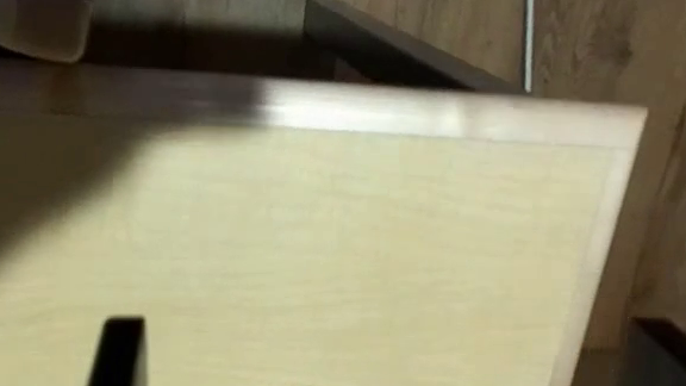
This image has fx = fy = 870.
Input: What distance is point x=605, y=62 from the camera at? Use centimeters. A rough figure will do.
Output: 151 cm
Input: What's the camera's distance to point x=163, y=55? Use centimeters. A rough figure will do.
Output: 132 cm
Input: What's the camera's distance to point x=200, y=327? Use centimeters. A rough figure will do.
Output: 58 cm
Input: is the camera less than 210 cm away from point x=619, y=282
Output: yes
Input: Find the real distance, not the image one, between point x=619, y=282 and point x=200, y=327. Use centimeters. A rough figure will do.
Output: 123 cm
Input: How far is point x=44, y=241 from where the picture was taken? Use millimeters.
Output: 539 mm
